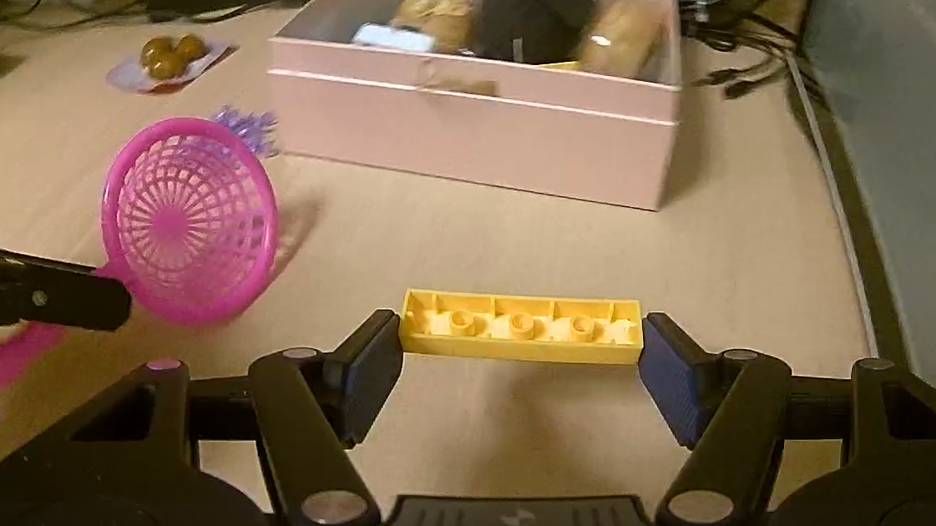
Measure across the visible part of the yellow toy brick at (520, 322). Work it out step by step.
Real span ≈ 1.5 cm
Edges: (519, 359), (522, 297)
Apparent span = √((522 - 519)² + (359 - 297)²) = 62 px
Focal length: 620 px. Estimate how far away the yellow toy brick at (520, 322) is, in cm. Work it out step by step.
Distance = focal length · real span / apparent span = 620 · 1.5 / 62 = 15.0 cm
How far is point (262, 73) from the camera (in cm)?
38.4
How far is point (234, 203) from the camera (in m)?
0.230
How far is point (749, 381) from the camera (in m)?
0.084
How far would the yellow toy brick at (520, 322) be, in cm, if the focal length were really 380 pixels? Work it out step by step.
Distance = focal length · real span / apparent span = 380 · 1.5 / 62 = 9.2 cm
